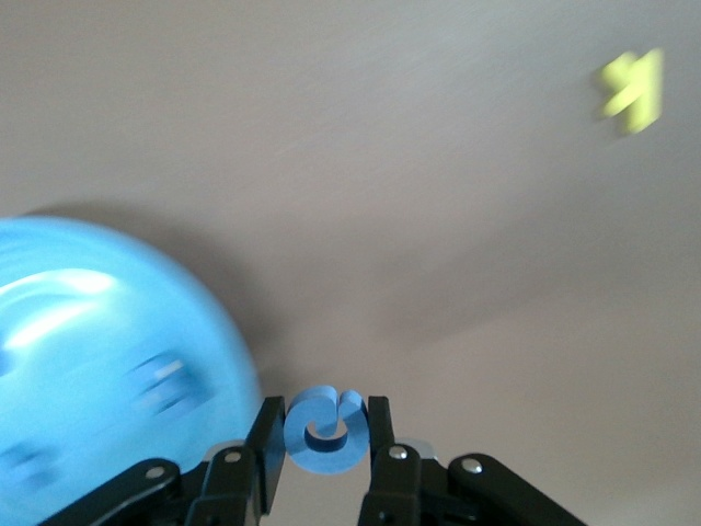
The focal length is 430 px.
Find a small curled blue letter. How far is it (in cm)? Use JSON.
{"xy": [325, 432], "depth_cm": 14.4}
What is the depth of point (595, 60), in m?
0.208
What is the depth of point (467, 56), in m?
0.205
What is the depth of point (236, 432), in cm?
22.3
